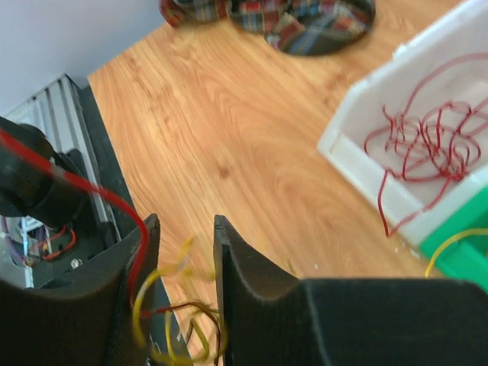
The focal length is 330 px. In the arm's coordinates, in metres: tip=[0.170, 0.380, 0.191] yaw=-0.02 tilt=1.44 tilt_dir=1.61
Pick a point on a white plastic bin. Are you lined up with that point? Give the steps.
White plastic bin: pixel (483, 27)
Going straight down, the gripper lands at: (267, 303)
Error right in the picture ≈ 0.213 m
Error up in the picture ≈ 0.188 m
Picture right, in the arm's axes = (cos(yaw), sin(yaw)) = (cos(-0.02), sin(-0.02)) = (1.000, -0.020)
Picture up, in the arm's axes = (-sin(yaw), cos(yaw)) = (0.020, 1.000)
Move = error right * picture right + error up * picture up = 0.213 * (1.000, -0.020) + 0.188 * (0.020, 1.000) = (0.217, 0.184) m
Goal = tip + move = (0.170, 0.380) + (0.217, 0.184) = (0.387, 0.564) m
Distance to move = sqrt(0.217^2 + 0.184^2) = 0.285 m
Lined up (within 0.02 m)? 0.285 >= 0.02, so no
